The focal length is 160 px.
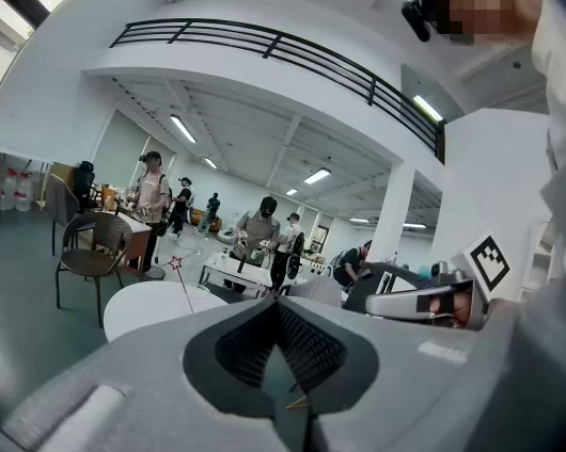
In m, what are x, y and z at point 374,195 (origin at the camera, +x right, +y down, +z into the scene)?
(2.347, -0.764, 3.804)

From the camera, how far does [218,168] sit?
4983 mm

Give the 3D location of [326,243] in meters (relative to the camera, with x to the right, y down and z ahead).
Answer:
(1.343, 0.552, 4.932)

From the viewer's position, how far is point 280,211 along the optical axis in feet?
16.429

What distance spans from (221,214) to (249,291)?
134.19 inches

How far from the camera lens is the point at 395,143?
5.610ft

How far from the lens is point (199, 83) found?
5.652 feet

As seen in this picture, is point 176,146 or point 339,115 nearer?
point 339,115

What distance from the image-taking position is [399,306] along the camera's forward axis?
0.490 feet

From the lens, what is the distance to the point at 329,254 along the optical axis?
5012 mm

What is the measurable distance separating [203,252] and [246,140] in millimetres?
2902

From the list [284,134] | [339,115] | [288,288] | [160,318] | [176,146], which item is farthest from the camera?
[176,146]

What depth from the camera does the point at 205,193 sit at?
16.338ft

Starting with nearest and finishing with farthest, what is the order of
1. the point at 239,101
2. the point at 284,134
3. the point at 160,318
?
1. the point at 160,318
2. the point at 239,101
3. the point at 284,134

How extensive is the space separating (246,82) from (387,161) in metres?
2.372

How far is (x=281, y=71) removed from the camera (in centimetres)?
140.4

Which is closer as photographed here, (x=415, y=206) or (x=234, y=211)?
(x=415, y=206)

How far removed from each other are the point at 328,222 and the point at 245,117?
12.233ft

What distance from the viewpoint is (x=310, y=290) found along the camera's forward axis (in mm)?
1379

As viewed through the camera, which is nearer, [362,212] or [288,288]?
[288,288]

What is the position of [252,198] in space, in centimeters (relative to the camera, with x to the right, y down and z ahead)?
(-99.4, -89.0, 515.7)

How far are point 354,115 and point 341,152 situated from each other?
1.041m

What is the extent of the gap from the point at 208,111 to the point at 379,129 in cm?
290.1
